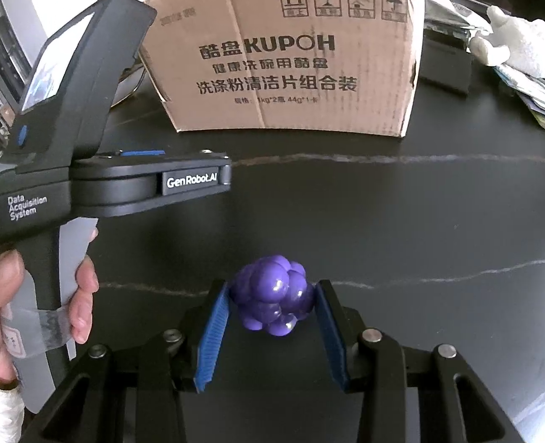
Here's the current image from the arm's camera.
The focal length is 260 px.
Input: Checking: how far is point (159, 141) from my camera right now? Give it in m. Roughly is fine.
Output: Around 0.26 meters.
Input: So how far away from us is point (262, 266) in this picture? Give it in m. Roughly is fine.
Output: Around 0.10 meters.
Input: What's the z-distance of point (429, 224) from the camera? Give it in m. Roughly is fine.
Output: Around 0.16 meters.
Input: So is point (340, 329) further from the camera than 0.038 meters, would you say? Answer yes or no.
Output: Yes.
